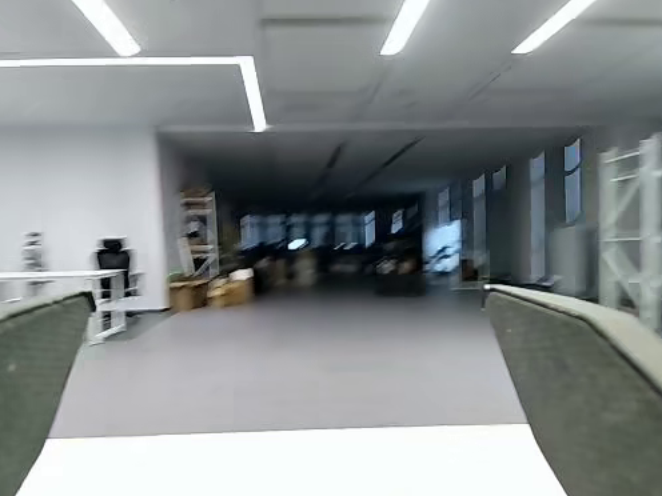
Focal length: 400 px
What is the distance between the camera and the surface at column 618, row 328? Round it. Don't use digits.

six centimetres

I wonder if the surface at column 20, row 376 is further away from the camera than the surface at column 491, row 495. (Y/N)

N

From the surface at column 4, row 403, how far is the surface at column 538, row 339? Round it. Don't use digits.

nine centimetres

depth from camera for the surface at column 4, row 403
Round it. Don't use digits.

six centimetres

